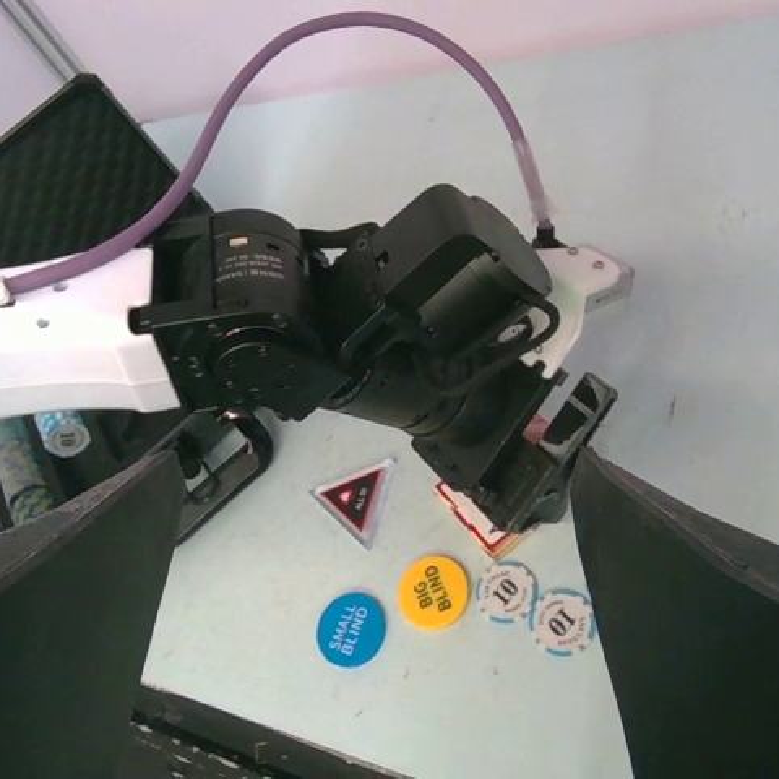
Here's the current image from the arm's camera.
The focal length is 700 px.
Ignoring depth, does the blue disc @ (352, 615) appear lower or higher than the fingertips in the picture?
lower
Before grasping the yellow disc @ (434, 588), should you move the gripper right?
yep
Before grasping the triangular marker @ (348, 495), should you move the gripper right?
nope
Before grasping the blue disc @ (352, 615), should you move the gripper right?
nope
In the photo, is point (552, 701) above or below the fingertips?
below
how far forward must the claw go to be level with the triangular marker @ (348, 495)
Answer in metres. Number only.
0.19
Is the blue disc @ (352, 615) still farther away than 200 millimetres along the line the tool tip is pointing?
nope
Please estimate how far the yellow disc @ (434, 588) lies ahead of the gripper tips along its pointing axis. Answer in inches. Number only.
4
